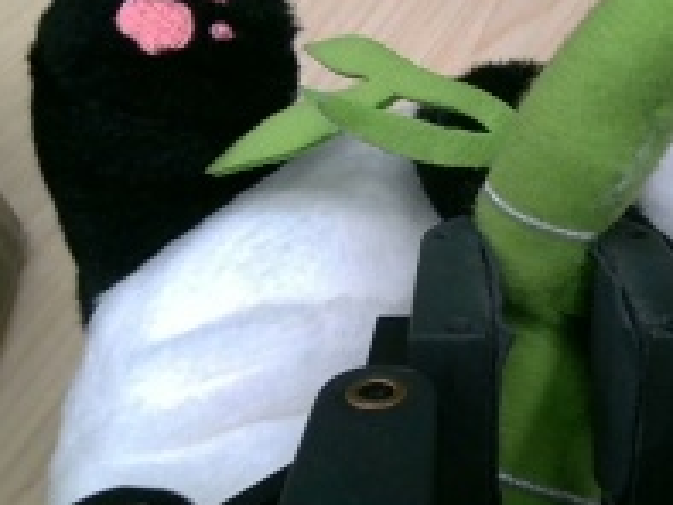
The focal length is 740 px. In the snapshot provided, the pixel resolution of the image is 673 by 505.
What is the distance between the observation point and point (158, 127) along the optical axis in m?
0.11

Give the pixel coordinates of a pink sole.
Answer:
(155, 18)

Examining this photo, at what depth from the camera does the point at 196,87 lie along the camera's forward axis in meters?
0.12

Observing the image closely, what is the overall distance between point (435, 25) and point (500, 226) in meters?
0.22

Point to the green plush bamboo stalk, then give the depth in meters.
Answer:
(602, 155), 0.080 meters

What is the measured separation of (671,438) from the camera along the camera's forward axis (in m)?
0.07

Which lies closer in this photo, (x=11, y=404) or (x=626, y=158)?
(x=626, y=158)

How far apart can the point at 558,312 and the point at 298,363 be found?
0.03 meters

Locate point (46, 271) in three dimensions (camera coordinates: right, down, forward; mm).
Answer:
(-96, 6, 272)

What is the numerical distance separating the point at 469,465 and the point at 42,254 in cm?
23.2

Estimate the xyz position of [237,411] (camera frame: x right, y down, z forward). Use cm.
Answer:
(-1.1, 1.8, 9.0)

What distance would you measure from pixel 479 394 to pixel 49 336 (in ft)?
0.70

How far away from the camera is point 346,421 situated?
65mm

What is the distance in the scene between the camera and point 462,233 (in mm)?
96

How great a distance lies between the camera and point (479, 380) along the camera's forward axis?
0.07 metres

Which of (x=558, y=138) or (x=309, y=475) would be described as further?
(x=558, y=138)

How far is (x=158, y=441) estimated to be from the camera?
0.09 metres

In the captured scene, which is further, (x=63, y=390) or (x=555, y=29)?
(x=555, y=29)

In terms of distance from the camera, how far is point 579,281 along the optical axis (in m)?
0.09
